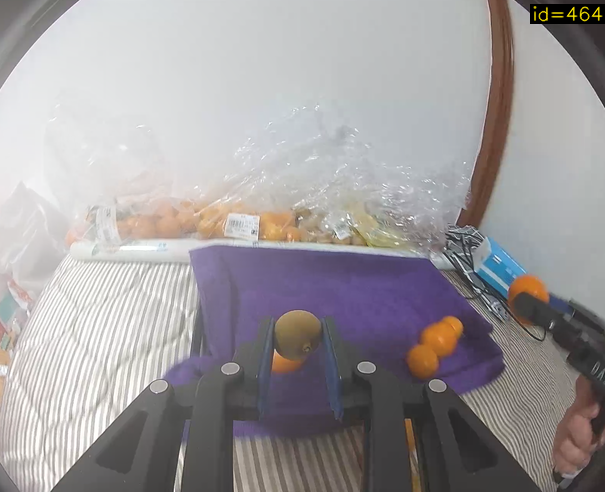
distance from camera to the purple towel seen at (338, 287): 0.304 m
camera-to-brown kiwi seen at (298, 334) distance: 0.108 m
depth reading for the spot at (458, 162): 0.524 m
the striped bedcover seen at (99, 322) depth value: 0.181 m
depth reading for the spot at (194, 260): 0.241 m
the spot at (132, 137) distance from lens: 0.196 m
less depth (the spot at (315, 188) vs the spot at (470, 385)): the spot at (470, 385)
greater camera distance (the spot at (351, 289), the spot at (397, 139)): the spot at (397, 139)
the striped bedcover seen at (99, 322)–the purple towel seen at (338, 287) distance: 0.301 m
